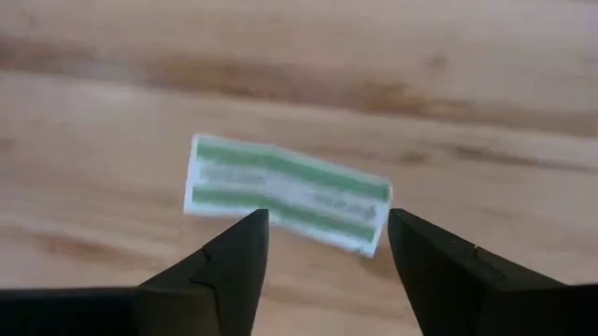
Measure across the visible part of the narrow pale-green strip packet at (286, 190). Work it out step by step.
Real size ≈ 3.7 cm
Endpoints: (278, 225), (296, 152)
Size in pixels = √((296 - 278)² + (225 - 152)²) = 75 px
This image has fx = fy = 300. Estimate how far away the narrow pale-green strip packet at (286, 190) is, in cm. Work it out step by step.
Distance from the camera = focal length × real size / size in pixels = 300 × 3.7 / 75 = 14.8 cm
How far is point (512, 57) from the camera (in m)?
0.108
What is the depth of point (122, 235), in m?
0.169
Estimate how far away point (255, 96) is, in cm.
13.2
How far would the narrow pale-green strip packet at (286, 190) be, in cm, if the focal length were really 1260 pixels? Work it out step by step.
Distance from the camera = focal length × real size / size in pixels = 1260 × 3.7 / 75 = 62.2 cm
